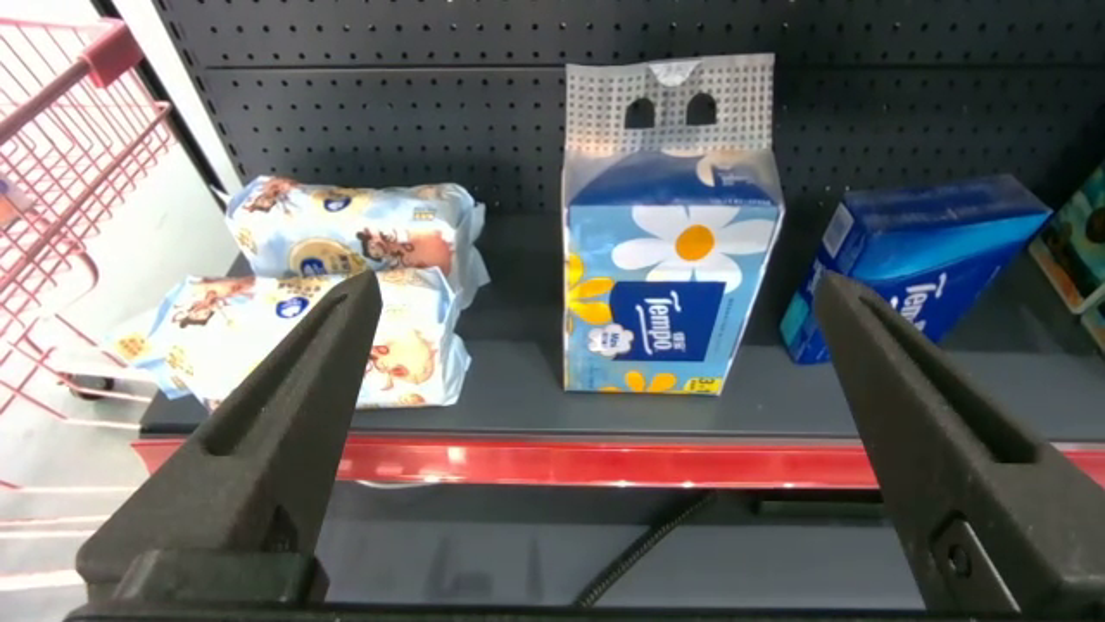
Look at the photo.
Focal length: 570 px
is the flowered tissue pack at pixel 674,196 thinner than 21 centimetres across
yep
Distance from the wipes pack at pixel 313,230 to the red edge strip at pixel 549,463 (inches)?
That's roughly 11.3 inches.
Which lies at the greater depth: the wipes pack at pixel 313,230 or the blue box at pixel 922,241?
The wipes pack is more distant.
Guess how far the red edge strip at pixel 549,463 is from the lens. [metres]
Depth: 0.468 metres.
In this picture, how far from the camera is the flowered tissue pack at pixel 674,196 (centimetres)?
About 34.3 centimetres.
